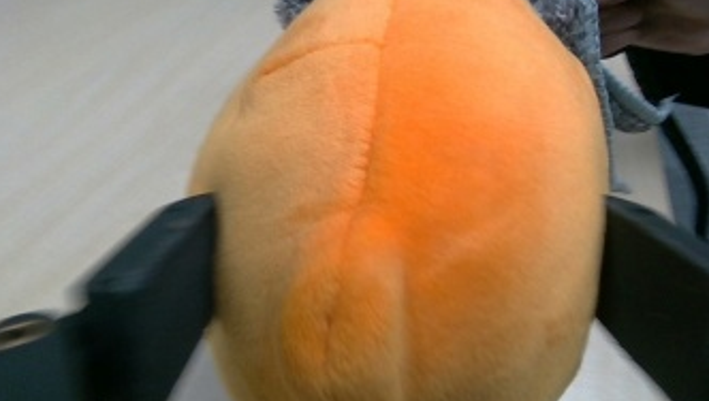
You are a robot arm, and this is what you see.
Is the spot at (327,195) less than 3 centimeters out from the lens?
no
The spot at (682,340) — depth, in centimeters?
7 centimeters
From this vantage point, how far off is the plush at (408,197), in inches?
3 inches
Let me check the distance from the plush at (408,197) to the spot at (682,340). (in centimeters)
5 centimeters
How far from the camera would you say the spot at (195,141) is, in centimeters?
27 centimeters
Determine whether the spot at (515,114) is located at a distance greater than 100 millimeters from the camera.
no
